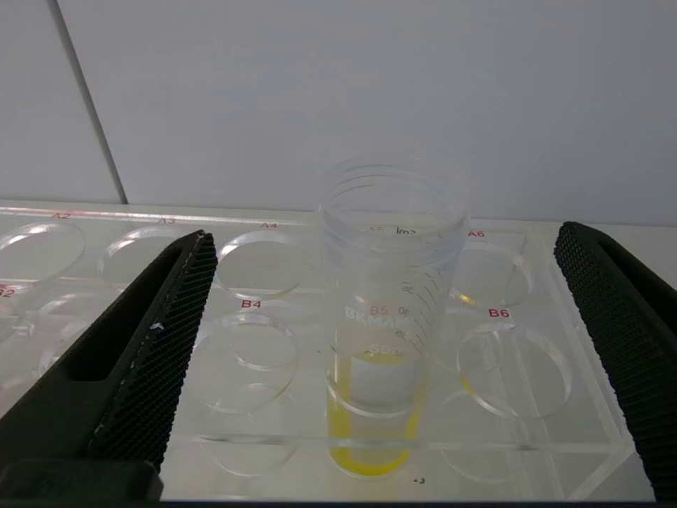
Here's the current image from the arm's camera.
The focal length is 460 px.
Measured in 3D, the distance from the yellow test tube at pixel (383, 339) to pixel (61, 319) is 153 mm.
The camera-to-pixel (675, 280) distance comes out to 250 mm.
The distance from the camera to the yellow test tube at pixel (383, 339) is 103 mm.
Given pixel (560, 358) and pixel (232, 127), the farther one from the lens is pixel (232, 127).
